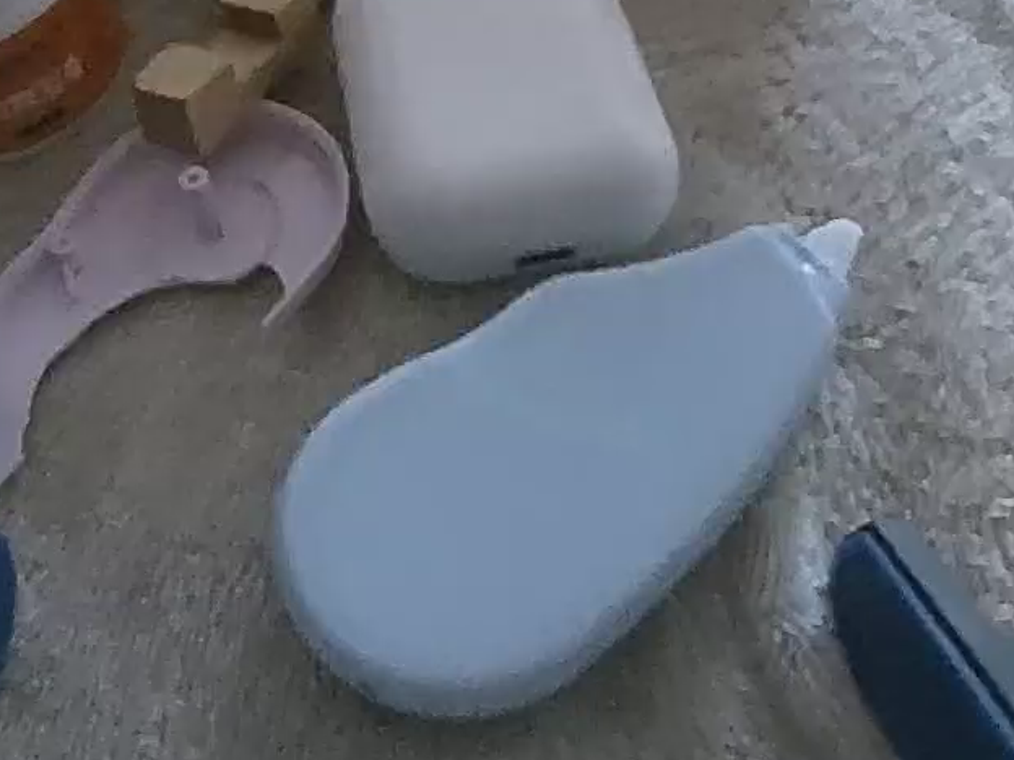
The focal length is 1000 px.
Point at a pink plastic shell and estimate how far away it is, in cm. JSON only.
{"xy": [166, 250], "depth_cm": 13.9}
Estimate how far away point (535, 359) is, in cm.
11.2
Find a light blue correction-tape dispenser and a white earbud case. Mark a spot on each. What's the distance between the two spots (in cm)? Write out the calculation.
Light blue correction-tape dispenser: pixel (553, 479), depth ≈ 10.4 cm
White earbud case: pixel (496, 104), depth ≈ 12.8 cm
Offset across the image ≈ 4.3 cm
Depth offset = 12.8 − 10.4 = 2.4 cm
Total distance = √(offset across the image² + depth offset²) = √(4.3² + 2.4²) = 4.9 cm
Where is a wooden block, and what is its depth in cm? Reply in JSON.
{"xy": [280, 17], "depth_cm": 14.6}
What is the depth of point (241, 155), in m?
0.147
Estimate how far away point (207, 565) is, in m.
0.114
